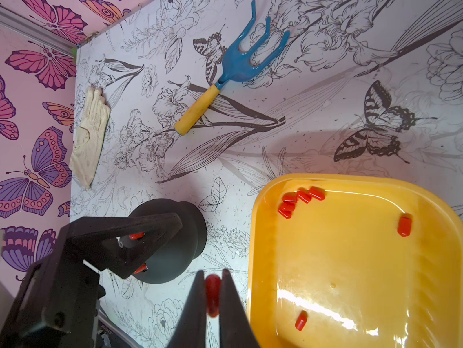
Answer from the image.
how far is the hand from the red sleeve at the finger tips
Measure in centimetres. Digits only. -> 1.3
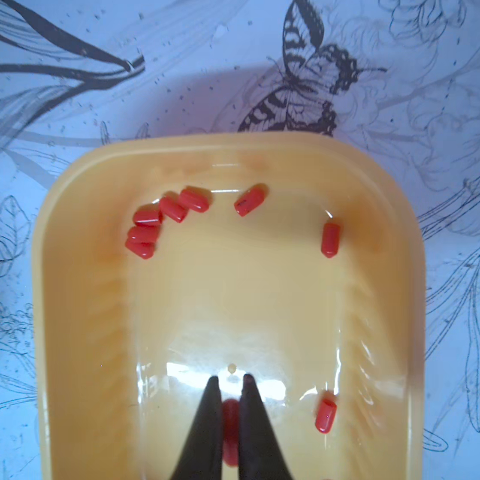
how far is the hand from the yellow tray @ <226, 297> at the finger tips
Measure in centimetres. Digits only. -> 9.0
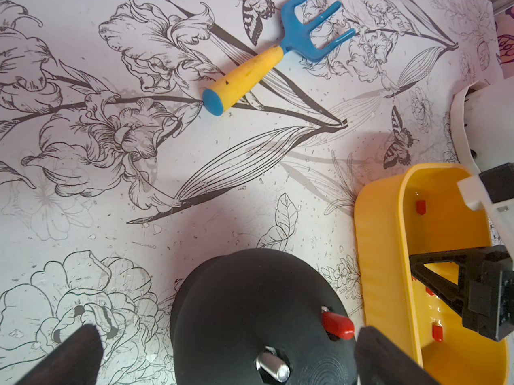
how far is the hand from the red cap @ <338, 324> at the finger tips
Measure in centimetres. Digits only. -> 7.3
